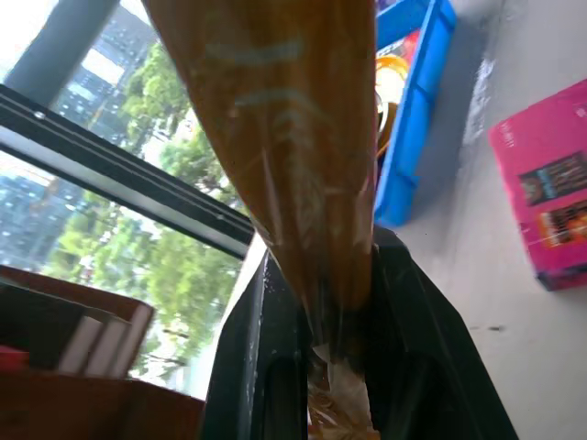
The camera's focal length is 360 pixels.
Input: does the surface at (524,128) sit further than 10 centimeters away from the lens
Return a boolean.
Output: True
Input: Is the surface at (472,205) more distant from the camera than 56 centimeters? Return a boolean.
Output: False
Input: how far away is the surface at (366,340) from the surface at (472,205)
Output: 30.0 centimeters
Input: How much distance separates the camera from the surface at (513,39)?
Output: 38.3 centimeters
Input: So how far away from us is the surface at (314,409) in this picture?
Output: 8.3 centimeters
